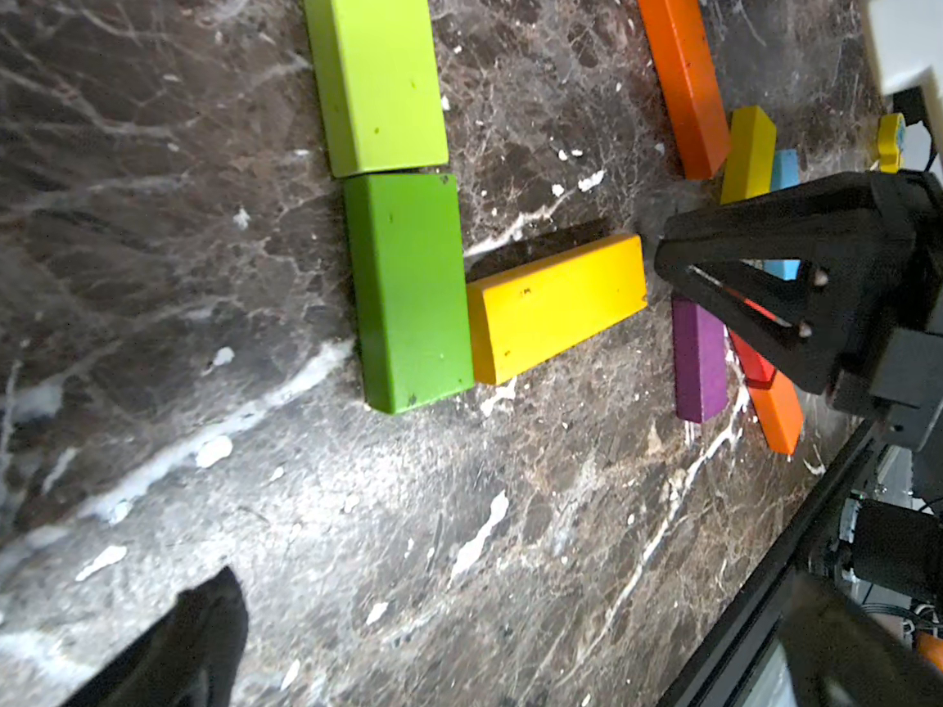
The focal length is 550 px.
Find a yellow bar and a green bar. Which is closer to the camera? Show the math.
Yellow bar: at (557, 300), depth ≈ 19.3 cm
Green bar: at (404, 218), depth ≈ 14.9 cm
Comparison: 14.9 < 19.3
Closer to the camera: green bar
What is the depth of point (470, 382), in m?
0.17
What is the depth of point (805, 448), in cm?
42.4
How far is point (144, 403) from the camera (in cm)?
12.0
